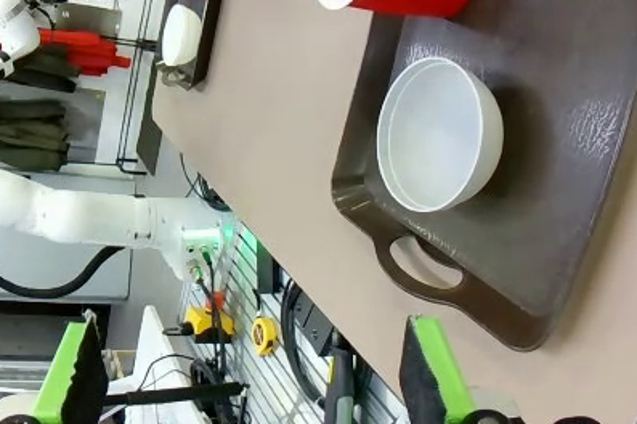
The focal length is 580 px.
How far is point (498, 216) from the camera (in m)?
0.40
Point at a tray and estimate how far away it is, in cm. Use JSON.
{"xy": [559, 53], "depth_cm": 35.7}
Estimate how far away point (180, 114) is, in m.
1.15
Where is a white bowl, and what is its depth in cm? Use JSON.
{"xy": [440, 119], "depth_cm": 44.5}
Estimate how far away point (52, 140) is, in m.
4.39
